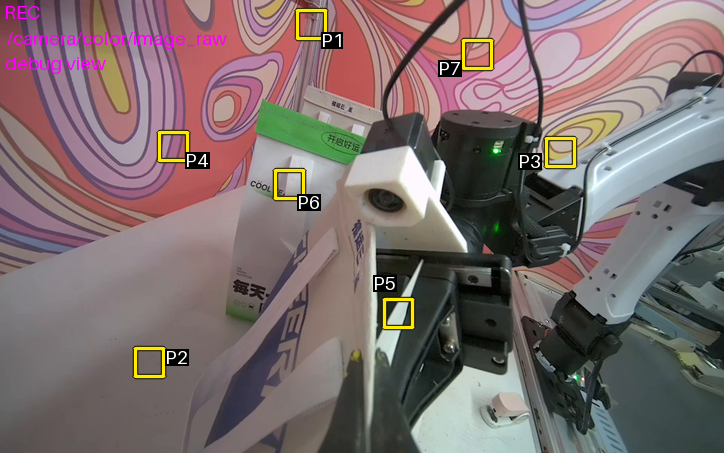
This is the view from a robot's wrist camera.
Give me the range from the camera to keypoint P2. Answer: ~11.3 inches
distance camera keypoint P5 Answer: ~5.1 inches
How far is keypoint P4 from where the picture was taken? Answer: ~18.8 inches
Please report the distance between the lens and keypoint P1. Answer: ~26.8 inches
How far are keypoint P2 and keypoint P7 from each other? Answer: ~31.2 inches
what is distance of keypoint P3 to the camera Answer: ~24.1 inches
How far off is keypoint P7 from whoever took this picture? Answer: ~23.5 inches
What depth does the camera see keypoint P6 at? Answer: ~10.9 inches
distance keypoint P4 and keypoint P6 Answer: ~14.0 inches
